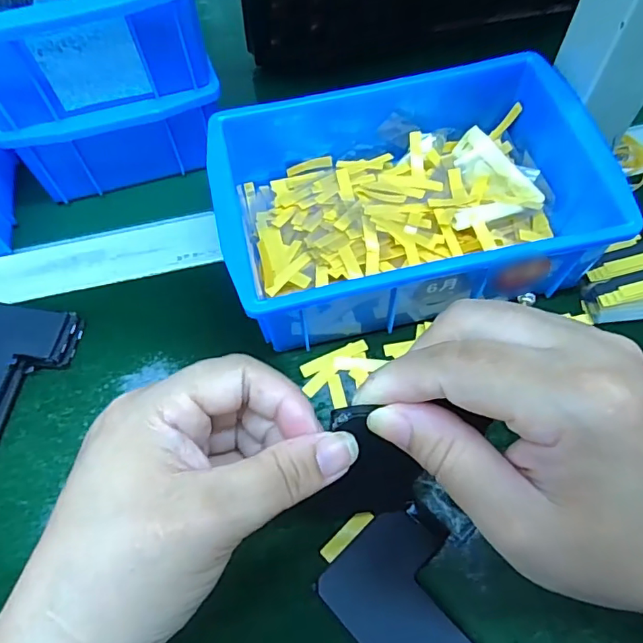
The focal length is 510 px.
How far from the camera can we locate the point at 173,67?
290 millimetres

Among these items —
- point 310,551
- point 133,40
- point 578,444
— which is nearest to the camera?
point 578,444

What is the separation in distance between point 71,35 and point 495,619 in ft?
1.14

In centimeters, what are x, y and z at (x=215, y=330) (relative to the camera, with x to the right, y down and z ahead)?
(-6.2, 0.6, 29.6)

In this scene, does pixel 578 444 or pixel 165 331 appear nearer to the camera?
pixel 578 444

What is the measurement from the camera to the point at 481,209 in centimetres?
29.2

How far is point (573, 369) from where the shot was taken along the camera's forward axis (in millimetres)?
132

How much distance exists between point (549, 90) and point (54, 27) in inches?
10.29

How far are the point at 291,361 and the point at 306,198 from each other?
0.10m

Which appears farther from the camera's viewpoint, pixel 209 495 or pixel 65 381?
pixel 65 381

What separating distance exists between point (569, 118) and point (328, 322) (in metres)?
0.17

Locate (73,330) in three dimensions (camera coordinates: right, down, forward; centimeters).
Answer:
(-14.2, 0.5, 29.2)

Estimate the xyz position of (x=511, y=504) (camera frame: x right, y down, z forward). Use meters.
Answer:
(0.053, 0.051, 0.139)

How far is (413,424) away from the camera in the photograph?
15.8 centimetres

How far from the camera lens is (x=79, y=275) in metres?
0.32

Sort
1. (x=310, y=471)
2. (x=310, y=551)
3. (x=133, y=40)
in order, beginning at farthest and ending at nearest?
(x=133, y=40) → (x=310, y=551) → (x=310, y=471)

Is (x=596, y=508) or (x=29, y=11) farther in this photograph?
(x=29, y=11)

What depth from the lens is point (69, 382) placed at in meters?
0.28

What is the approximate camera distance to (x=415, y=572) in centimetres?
22.5

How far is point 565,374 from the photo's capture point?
131 millimetres

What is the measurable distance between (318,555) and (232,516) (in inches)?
4.17

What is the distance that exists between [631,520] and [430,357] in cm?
6.5

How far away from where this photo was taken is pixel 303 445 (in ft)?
0.54
